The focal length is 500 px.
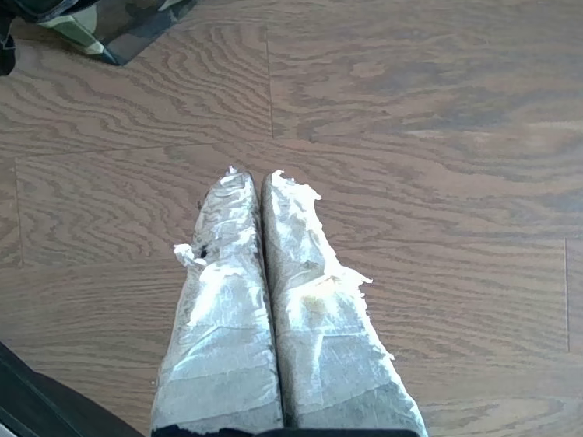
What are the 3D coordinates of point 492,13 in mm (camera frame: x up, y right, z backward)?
(224, 216, -588)

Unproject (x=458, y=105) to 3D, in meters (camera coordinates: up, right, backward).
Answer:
(0.125, 0.180, -0.588)

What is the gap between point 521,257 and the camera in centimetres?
60.0

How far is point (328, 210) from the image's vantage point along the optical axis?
0.58m

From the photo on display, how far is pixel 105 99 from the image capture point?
553 millimetres

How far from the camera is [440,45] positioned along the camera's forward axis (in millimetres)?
584

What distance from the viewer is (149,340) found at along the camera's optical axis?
0.57 m

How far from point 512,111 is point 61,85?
506 millimetres

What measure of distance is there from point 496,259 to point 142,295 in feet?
1.31

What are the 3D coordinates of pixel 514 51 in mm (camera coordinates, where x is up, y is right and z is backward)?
(182, 239, -591)

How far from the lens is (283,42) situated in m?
0.57

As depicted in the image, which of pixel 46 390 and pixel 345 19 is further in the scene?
pixel 345 19

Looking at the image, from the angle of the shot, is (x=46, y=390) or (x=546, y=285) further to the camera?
(x=546, y=285)

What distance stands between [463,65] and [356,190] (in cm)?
17.8

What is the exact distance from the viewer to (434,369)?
59.8 cm

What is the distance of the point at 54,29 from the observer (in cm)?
41.3

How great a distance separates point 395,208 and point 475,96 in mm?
150

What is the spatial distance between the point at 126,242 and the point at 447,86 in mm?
400

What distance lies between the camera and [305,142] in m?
0.57

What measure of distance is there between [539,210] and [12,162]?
59.9 centimetres
